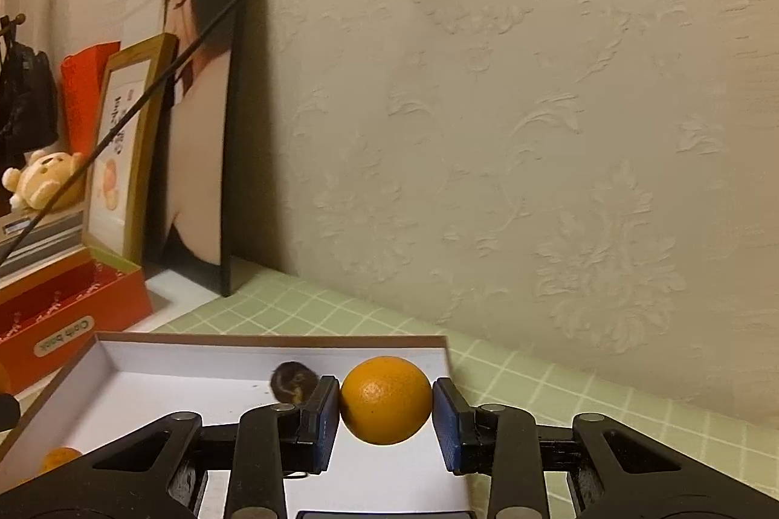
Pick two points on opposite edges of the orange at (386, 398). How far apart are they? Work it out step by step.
Real size ≈ 2.8 cm
Opposite edges: (386, 356), (386, 444)
Size in the image = 444 − 356 = 88 px
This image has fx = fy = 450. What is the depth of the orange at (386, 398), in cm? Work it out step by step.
Depth = focal length × real size ÷ size in the image = 450 × 2.8 ÷ 88 = 14.3 cm
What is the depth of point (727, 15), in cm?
21.1
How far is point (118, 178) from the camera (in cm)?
57.2
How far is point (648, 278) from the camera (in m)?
0.329
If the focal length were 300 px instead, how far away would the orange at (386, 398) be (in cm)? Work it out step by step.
Depth = focal length × real size ÷ size in the image = 300 × 2.8 ÷ 88 = 9.5 cm
